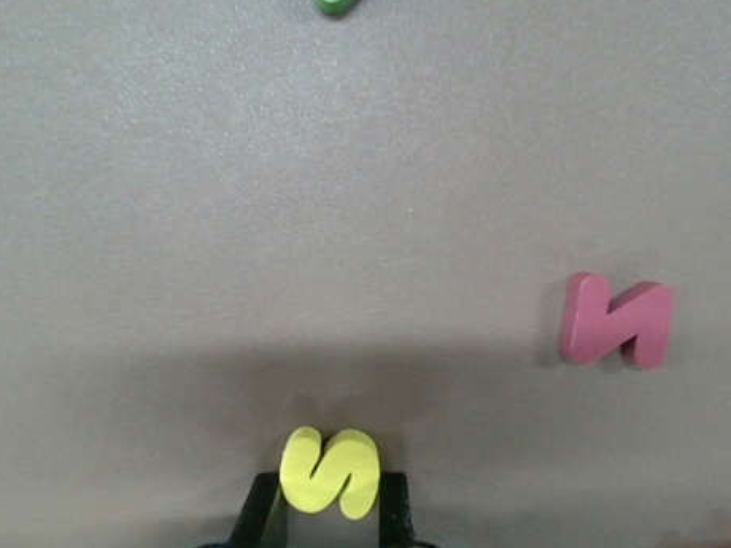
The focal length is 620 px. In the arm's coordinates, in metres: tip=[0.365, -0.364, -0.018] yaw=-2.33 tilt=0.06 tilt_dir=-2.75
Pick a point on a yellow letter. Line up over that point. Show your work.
Yellow letter: pixel (350, 464)
Going straight down, the gripper lands at: (328, 509)
Error right in the image ≈ 0.006 m
Error up in the image ≈ 0.018 m
Image right, in the arm's axes = (cos(yaw), sin(yaw)) = (cos(-2.33), sin(-2.33)) = (-0.688, -0.725)
Image up, in the arm's axes = (-sin(yaw), cos(yaw)) = (0.725, -0.688)
Move = error right × image right + error up × image up = 0.006 × (-0.688, -0.725) + 0.018 × (0.725, -0.688) = (0.009, -0.017) m
New position = tip + move = (0.365, -0.364) + (0.009, -0.017) = (0.374, -0.381) m
Length of the move = √(0.009² + (-0.017)²) = 0.019 m
Lined up already (within 0.02 m)? 0.019 < 0.02, so yes
